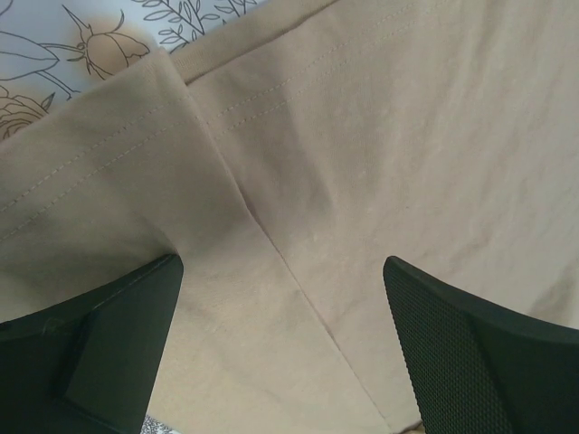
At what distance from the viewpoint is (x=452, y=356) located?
0.288ft

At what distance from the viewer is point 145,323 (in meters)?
0.114

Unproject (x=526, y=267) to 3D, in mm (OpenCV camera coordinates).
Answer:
(209, 40, 301)

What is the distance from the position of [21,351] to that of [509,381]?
8.8 centimetres

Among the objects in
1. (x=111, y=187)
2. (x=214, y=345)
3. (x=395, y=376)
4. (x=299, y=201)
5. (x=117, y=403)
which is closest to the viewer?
(x=117, y=403)

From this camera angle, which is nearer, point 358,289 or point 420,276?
point 420,276

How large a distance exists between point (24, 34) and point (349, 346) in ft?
0.767

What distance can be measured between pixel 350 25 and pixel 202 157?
7.5 centimetres

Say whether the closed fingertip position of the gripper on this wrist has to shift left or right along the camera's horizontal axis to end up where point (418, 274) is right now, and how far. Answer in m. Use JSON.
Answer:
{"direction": "right", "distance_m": 0.047}

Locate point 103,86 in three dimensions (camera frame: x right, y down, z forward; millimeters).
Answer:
(-55, -41, 108)

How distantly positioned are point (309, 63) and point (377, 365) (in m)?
0.232

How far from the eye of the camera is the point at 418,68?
0.155 m

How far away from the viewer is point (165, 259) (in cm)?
13.6

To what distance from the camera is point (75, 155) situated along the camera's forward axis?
4.50 inches

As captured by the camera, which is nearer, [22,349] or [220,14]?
[22,349]

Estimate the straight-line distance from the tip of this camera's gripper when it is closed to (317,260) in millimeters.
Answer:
43

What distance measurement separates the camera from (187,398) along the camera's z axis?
0.199 m

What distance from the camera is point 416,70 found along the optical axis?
6.10 inches

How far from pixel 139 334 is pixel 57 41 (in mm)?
89

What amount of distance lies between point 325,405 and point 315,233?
0.166 metres

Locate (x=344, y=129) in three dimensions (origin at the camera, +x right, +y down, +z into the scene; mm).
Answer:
(27, -39, 154)

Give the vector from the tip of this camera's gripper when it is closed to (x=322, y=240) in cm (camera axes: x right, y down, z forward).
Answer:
(2.2, -0.8, 3.3)

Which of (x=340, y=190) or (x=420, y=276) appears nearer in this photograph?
(x=420, y=276)

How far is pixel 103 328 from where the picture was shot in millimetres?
88

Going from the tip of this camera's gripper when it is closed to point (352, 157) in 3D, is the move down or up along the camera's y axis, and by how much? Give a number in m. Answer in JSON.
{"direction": "up", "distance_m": 0.047}

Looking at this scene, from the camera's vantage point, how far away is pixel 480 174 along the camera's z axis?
21.1 cm

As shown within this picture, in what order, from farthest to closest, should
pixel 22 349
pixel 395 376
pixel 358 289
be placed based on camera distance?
pixel 395 376 > pixel 358 289 > pixel 22 349
